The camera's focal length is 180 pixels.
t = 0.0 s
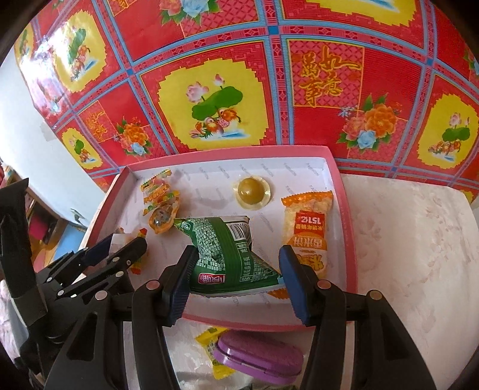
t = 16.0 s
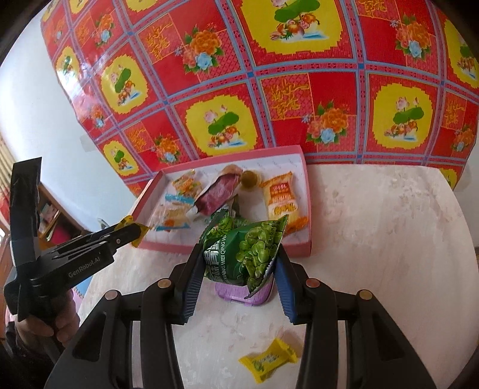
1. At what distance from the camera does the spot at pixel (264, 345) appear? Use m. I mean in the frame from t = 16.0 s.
0.131 metres.
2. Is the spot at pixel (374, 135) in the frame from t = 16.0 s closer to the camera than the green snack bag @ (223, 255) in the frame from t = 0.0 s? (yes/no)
No.
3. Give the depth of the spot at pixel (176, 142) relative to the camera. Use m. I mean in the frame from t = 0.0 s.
0.216 metres.
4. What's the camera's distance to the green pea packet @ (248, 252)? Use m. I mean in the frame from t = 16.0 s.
0.104 metres.
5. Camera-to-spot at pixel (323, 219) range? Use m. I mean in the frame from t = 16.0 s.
0.207 metres.
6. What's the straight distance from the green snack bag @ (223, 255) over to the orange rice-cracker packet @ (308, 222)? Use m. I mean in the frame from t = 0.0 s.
0.080 metres.
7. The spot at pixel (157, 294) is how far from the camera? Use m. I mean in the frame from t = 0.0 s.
0.067 metres.
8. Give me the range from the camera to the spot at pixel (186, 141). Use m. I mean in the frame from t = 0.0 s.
0.211 metres.
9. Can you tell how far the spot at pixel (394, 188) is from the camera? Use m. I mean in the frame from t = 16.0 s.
0.191 metres.
